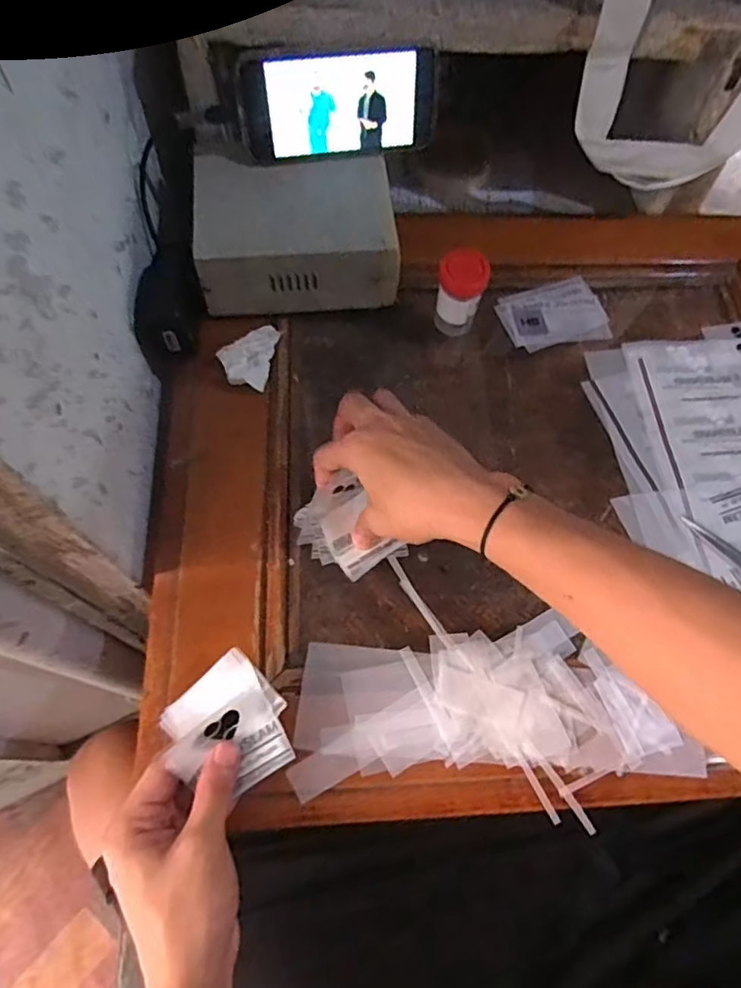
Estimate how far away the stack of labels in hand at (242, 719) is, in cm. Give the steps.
Edge pixels: (174, 776), (275, 689)
True size across the line of sight ≈ 8.5 cm
Size in pixels = √((275 - 174)² + (776 - 689)²) = 133 px
Focal length ≈ 600 px
Distance from the camera = focal length × true size / size in pixels = 600 × 8.5 / 133 = 38.3 cm
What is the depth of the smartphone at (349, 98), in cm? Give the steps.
Edge pixels: (240, 109), (435, 101)
True size across the line of sight ≈ 16.6 cm
Size in pixels = √((435 - 240)² + (109 - 101)²) = 195 px
Distance from the camera = focal length × true size / size in pixels = 600 × 16.6 / 195 = 51.1 cm
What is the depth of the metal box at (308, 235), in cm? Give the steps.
Edge pixels: (192, 240), (399, 240)
True size across the line of sight ≈ 18.9 cm
Size in pixels = 399 - 192 = 207 px
Distance from the camera = focal length × true size / size in pixels = 600 × 18.9 / 207 = 54.8 cm
